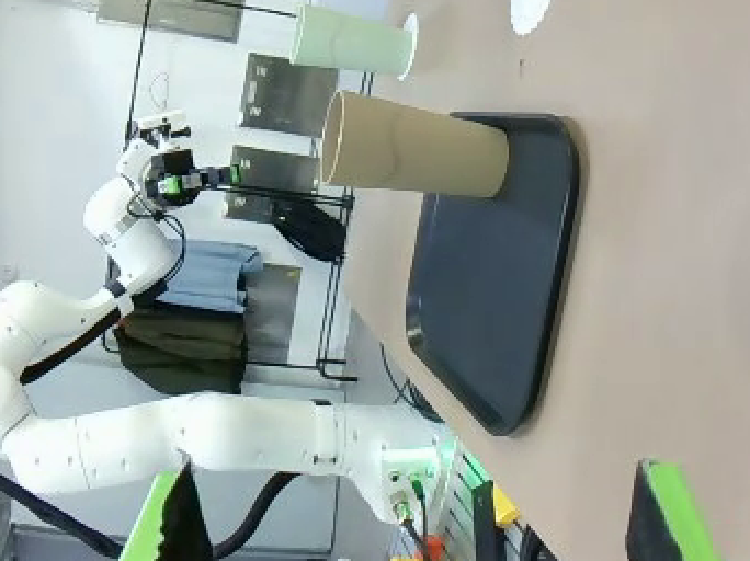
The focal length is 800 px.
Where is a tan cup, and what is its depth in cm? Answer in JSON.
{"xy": [380, 143], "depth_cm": 66.2}
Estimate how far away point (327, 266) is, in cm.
462.5
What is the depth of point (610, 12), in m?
0.558
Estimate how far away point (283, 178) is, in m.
4.420
